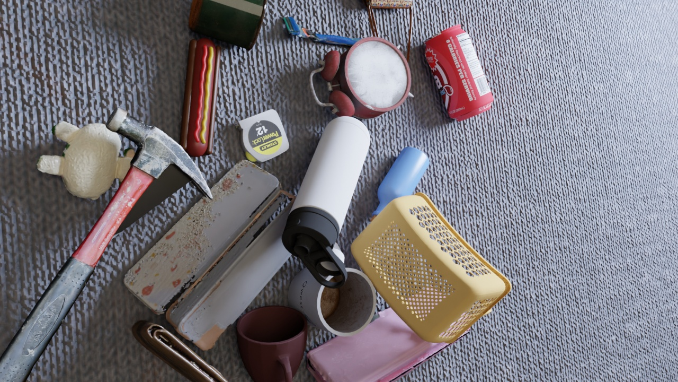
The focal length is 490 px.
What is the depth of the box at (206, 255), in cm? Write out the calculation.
Edge pixels: (275, 176), (154, 312)
True size parallel to the image plane ~ 23.1 cm
Size in the image = sqrt((275 - 154)**2 + (312 - 176)**2) = 182 px
Depth = focal length * true size / size in the image = 490 * 23.1 / 182 = 62.2 cm
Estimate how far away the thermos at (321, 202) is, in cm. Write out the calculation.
Edge pixels: (346, 115), (317, 282)
True size parallel to the image plane ~ 21.8 cm
Size in the image = sqrt((346 - 317)**2 + (282 - 115)**2) = 169 px
Depth = focal length * true size / size in the image = 490 * 21.8 / 169 = 63.2 cm
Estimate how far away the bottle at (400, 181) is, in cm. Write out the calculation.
Edge pixels: (416, 148), (373, 216)
True size parallel to the image plane ~ 12.2 cm
Size in the image = sqrt((416 - 373)**2 + (216 - 148)**2) = 80 px
Depth = focal length * true size / size in the image = 490 * 12.2 / 80 = 74.7 cm
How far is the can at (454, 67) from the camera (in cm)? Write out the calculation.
Edge pixels: (441, 31), (474, 115)
True size parallel to the image plane ~ 14.8 cm
Size in the image = sqrt((474 - 441)**2 + (115 - 31)**2) = 90 px
Depth = focal length * true size / size in the image = 490 * 14.8 / 90 = 80.6 cm
